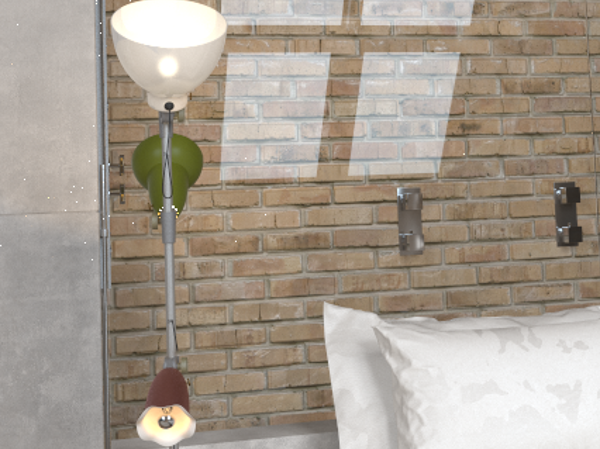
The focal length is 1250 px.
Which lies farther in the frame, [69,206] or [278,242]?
[69,206]

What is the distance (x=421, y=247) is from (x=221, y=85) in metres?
0.72

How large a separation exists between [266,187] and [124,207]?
381mm

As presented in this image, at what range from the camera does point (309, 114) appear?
3503 mm

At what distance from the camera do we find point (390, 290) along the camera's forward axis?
11.6ft

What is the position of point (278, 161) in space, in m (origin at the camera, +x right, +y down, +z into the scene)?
(-0.06, -0.18, 3.49)

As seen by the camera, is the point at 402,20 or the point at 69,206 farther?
the point at 69,206

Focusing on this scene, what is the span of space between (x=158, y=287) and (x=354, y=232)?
0.55 metres

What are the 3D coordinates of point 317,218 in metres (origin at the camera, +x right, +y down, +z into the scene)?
(0.05, -0.02, 3.50)

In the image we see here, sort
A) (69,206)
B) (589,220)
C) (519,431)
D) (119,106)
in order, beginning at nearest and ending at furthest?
(519,431) → (119,106) → (589,220) → (69,206)

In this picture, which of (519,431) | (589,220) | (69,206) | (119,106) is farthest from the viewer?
(69,206)

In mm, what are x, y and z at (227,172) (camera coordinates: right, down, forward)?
(-195, -144, 3461)

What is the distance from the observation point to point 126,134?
341cm

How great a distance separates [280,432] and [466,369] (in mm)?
596

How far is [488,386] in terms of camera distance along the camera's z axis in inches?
117

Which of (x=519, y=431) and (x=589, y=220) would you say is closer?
(x=519, y=431)

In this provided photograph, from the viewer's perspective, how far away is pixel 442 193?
357 cm

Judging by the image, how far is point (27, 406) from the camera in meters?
3.98

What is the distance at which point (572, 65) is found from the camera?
3.65m

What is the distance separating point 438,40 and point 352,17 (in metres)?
0.26

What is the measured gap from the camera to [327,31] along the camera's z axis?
11.5ft

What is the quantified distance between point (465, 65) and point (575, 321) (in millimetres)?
808

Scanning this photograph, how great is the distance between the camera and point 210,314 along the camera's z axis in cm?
345
